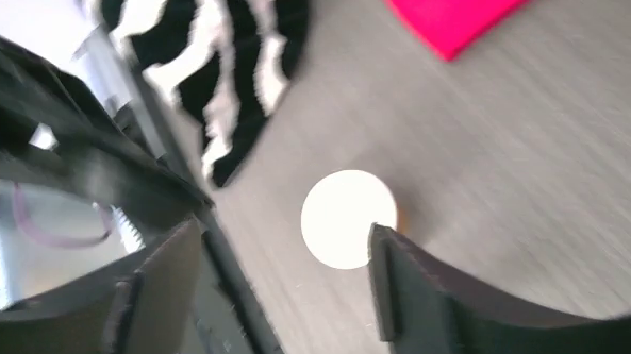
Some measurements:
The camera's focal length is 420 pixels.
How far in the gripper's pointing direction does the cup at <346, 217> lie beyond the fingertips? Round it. about 5 inches
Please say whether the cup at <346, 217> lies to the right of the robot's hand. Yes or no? yes
